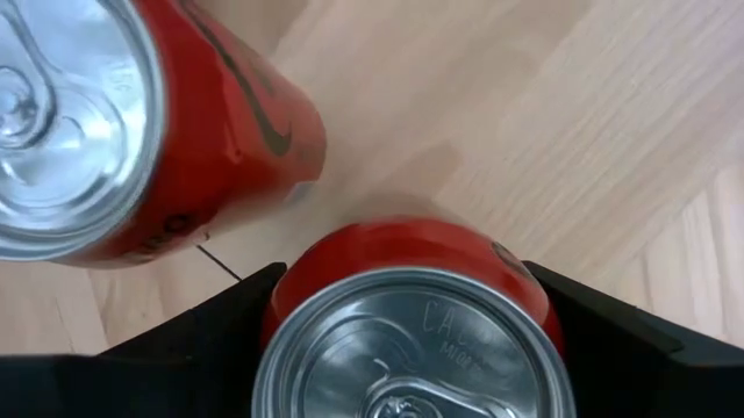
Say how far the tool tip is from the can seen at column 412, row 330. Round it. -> approx. 4 centimeters
